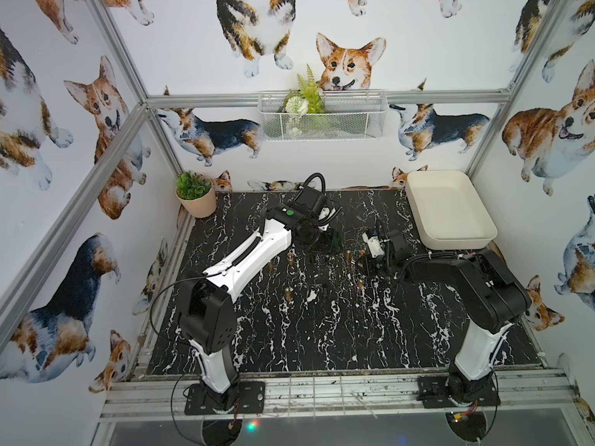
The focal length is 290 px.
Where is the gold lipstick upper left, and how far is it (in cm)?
(292, 265), 101.1 cm
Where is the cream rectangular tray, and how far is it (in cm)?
(443, 202), 110.6 cm
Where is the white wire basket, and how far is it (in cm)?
(293, 115), 85.9 cm
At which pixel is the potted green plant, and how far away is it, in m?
(196, 192), 1.051 m
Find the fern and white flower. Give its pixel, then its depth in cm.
(303, 104), 82.7 cm
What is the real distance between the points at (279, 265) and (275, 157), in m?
0.43
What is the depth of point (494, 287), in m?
0.54
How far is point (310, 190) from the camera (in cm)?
67.3
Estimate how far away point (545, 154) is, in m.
0.85
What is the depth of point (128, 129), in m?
0.83
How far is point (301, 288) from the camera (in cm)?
95.7
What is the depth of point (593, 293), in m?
0.71
